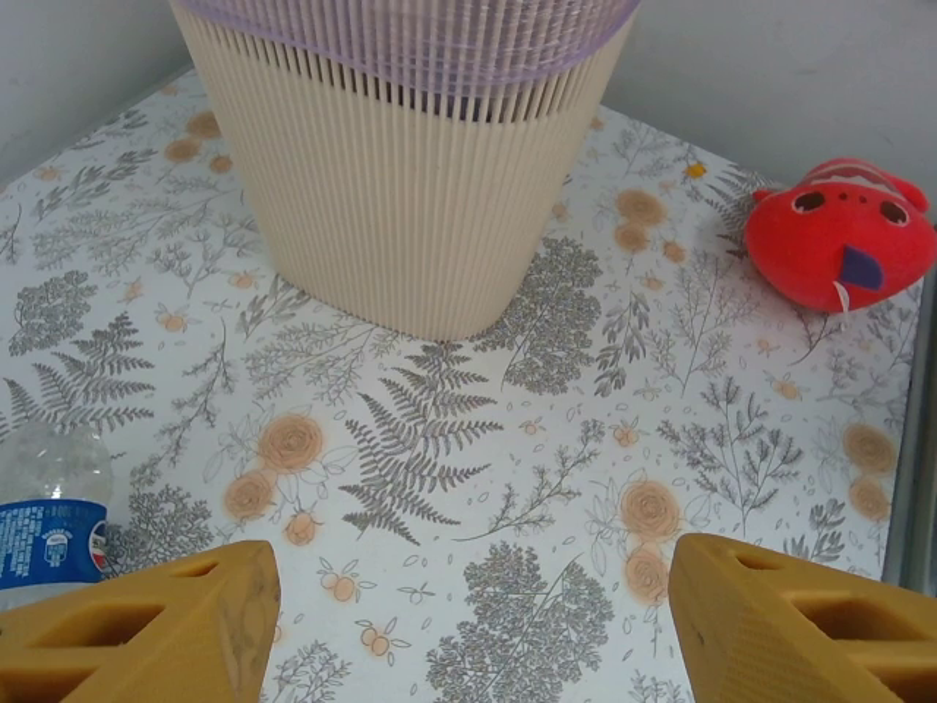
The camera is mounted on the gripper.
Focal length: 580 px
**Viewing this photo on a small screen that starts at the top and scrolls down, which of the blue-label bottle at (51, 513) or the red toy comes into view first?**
the red toy

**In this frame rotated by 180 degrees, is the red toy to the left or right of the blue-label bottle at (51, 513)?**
left

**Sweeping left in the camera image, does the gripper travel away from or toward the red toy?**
away from

